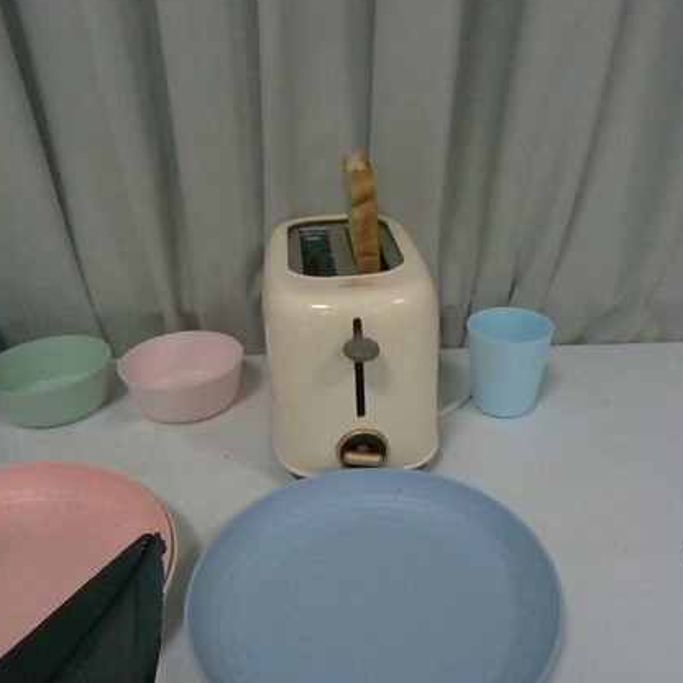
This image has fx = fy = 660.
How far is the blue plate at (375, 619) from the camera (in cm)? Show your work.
Actual size: about 22.0 cm
Edge pixels: (186, 617), (560, 617)
Size in the image = 560 - 186 = 374 px
Depth = focal length * actual size / size in the image = 660 * 22.0 / 374 = 38.8 cm
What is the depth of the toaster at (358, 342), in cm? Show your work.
Actual size: about 12.7 cm
Edge pixels: (267, 349), (439, 336)
Size in the image = sqrt((439 - 267)^2 + (349 - 336)^2) = 172 px
Depth = focal length * actual size / size in the image = 660 * 12.7 / 172 = 48.7 cm
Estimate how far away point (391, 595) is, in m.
0.418
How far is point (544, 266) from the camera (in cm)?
65.8
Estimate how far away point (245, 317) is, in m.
0.678
